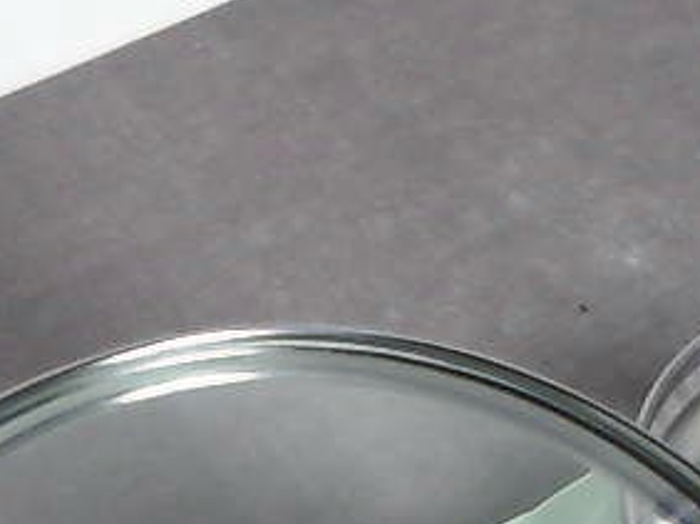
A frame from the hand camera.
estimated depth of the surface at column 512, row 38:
64.5 centimetres.
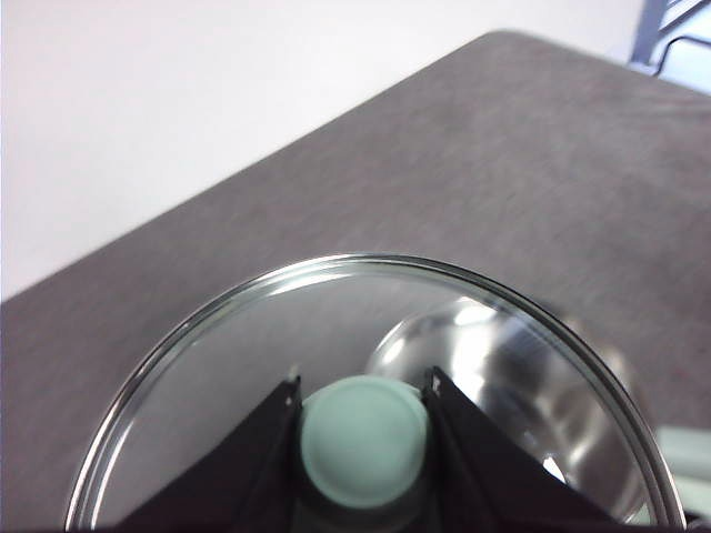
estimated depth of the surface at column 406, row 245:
55.5 centimetres.
